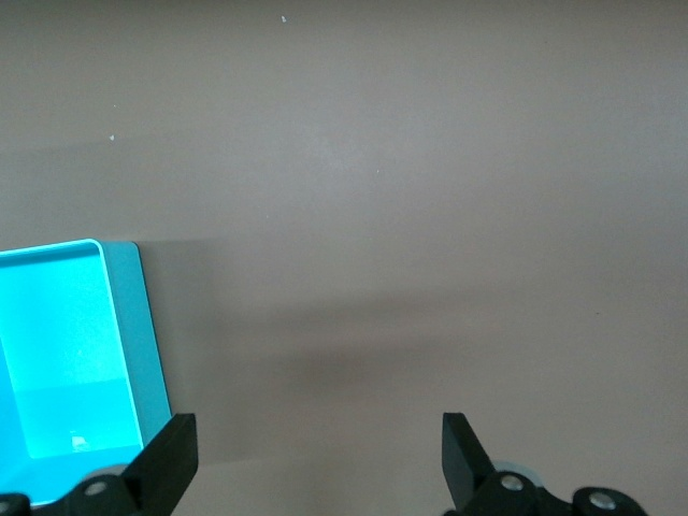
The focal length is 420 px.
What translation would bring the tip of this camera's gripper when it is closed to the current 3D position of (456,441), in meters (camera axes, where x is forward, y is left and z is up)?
(-0.036, -0.044, 0.007)

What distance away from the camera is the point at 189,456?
144mm

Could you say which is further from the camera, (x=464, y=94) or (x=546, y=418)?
(x=546, y=418)

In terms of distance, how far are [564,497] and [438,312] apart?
0.35 metres

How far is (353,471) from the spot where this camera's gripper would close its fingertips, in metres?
0.53

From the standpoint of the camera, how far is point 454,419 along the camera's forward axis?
14.3cm

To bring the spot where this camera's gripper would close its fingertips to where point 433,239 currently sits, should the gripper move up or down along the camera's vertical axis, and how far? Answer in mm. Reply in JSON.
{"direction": "up", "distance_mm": 95}

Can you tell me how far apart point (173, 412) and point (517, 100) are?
0.66 metres

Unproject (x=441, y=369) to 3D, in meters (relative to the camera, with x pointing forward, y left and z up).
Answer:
(0.607, -0.137, -0.155)

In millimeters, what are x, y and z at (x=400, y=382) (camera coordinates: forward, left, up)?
(609, -78, -175)

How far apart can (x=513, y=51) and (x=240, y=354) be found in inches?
22.11

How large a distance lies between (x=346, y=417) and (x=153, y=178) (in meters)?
0.44

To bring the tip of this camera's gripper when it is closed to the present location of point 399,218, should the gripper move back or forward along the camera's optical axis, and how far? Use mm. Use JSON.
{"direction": "forward", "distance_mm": 413}

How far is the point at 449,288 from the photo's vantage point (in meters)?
0.59

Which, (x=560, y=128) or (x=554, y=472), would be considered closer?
(x=560, y=128)

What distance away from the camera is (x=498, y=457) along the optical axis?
0.62 m

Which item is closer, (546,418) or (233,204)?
(233,204)

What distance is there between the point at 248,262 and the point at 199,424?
25.7cm

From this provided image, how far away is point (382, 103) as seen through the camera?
558 mm

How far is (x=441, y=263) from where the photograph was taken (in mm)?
586

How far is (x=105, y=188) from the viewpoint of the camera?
573mm

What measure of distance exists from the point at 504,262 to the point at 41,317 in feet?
2.20

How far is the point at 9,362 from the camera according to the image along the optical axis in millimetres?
610

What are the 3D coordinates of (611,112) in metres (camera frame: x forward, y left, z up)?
(0.558, -0.357, 0.203)

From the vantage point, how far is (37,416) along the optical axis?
622mm
